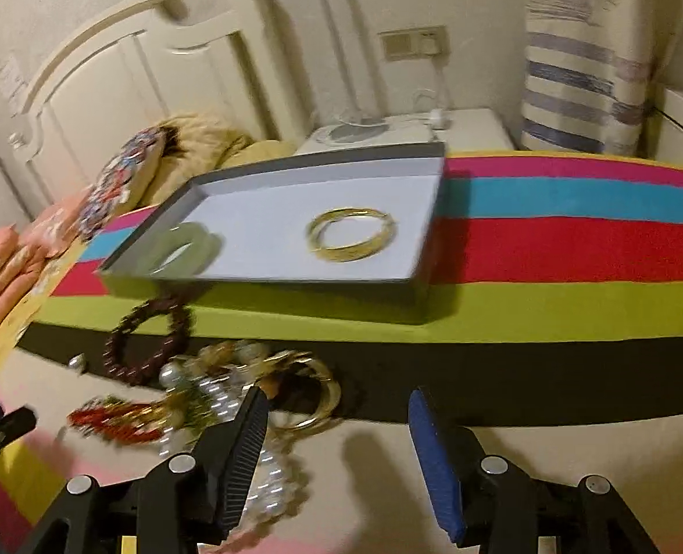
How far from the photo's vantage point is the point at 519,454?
0.120 m

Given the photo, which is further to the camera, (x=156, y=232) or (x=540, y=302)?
(x=156, y=232)

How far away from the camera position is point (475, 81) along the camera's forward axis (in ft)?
2.666

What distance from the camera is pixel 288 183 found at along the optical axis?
14.05 inches

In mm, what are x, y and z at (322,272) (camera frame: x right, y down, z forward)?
(-12, -3, 238)

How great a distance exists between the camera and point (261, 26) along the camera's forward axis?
76.6cm

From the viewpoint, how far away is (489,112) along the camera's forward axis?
0.814 m

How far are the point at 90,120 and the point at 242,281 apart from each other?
143.4cm

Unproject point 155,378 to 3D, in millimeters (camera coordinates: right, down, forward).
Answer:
(-121, 63, 203)

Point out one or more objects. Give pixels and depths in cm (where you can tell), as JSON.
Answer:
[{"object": "gold bangle", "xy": [353, 230]}, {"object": "striped curtain", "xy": [585, 94], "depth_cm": 46.5}, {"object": "white nightstand", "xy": [417, 129], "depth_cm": 80.4}, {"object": "grey box", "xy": [277, 288], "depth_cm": 19.9}, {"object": "green jade bangle", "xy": [181, 248]}, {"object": "dark red bead bracelet", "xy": [149, 341]}]

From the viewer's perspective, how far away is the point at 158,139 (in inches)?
32.56

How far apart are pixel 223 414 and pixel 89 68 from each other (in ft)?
4.691

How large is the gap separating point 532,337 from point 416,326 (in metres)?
0.062

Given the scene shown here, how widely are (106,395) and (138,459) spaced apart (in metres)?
0.071

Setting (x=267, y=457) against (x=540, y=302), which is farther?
(x=540, y=302)

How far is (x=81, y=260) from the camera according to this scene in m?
0.415

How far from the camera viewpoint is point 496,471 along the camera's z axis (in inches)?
2.68

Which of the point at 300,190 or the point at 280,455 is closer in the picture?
the point at 280,455
